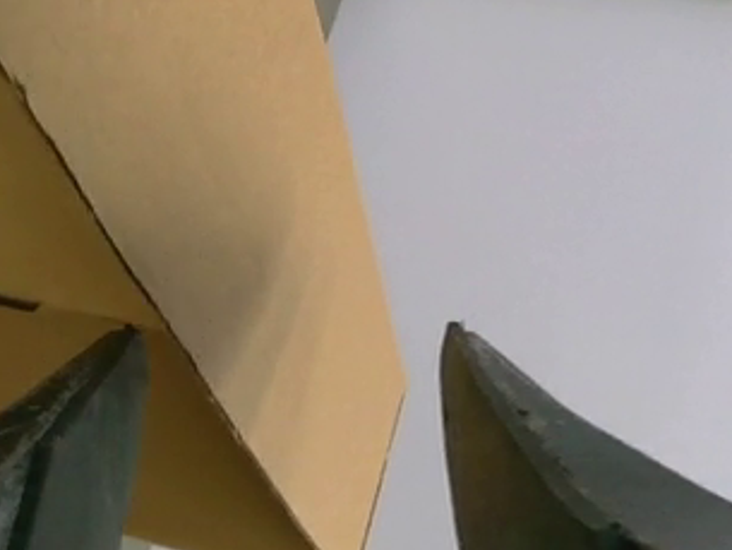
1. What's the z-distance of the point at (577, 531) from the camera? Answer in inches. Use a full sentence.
Relative to the camera, the point at (577, 531) sits at a depth of 3.2 inches.
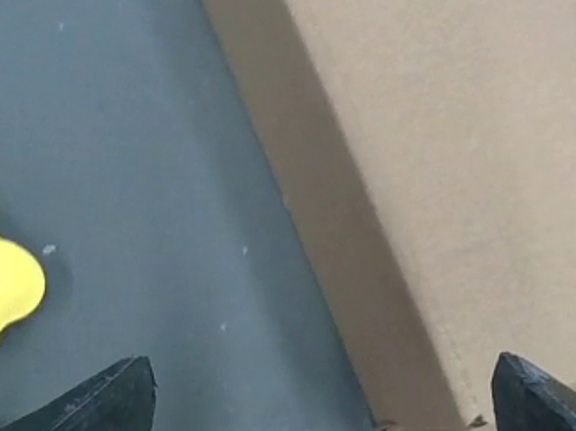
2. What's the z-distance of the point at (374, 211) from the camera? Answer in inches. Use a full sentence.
Relative to the camera, the point at (374, 211) sits at a depth of 7.5 inches.
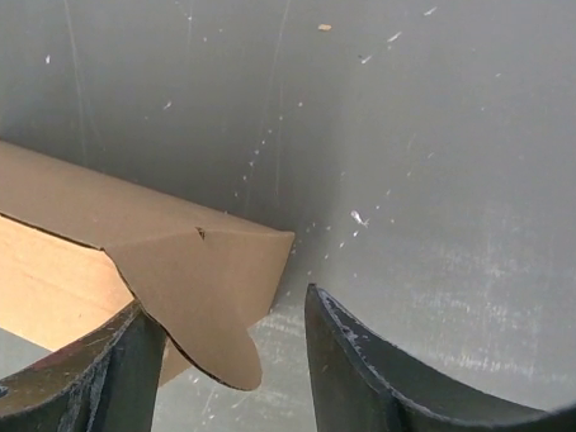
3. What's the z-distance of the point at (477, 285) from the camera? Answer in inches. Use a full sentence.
Relative to the camera, the point at (477, 285) sits at a depth of 12.7 inches.
